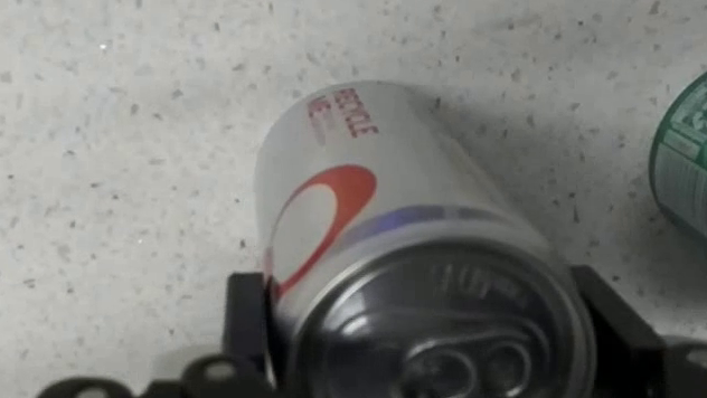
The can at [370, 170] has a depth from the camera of 16.7cm.
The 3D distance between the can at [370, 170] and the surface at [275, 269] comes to 2.8cm.
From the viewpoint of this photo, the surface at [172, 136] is 22.5cm away.
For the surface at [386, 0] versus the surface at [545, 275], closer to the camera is the surface at [545, 275].
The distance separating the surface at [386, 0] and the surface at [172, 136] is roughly 6.9cm.
